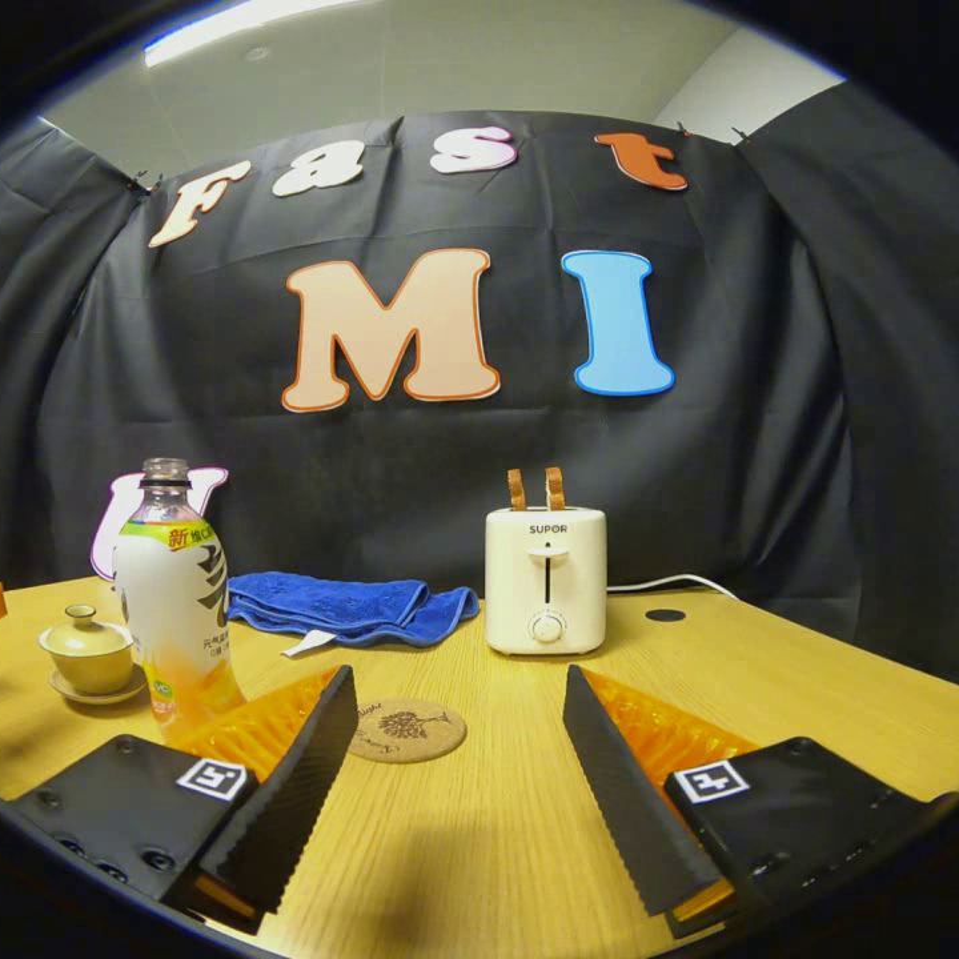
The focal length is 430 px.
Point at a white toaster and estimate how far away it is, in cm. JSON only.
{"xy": [544, 548], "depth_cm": 41.7}
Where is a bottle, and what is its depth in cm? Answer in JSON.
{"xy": [171, 561], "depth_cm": 17.6}
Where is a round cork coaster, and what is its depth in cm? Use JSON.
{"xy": [408, 730], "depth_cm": 27.2}
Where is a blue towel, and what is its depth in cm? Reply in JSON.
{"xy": [277, 601], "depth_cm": 51.1}
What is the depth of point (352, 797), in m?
0.186
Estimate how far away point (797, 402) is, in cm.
58.1
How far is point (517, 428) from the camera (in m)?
0.665
